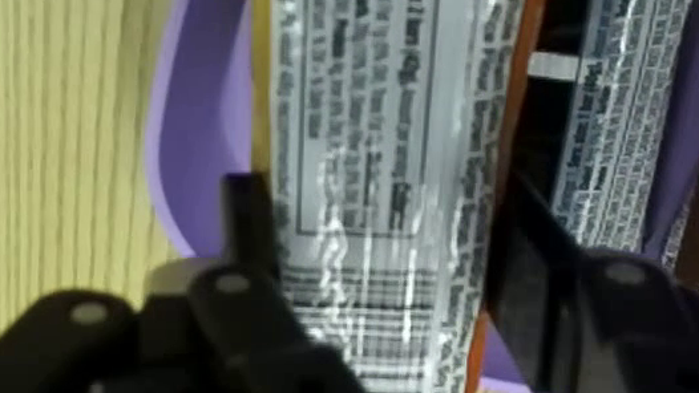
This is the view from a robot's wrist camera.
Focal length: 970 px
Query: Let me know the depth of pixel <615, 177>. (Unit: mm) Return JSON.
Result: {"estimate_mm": 238}
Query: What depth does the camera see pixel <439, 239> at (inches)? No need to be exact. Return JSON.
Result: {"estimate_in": 6}
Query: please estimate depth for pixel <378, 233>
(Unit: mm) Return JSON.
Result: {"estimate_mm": 155}
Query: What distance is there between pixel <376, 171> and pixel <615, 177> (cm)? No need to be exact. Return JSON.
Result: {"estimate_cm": 10}
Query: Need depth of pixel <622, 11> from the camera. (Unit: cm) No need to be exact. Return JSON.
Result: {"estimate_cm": 21}
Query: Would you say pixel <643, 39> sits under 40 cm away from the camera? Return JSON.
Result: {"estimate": true}
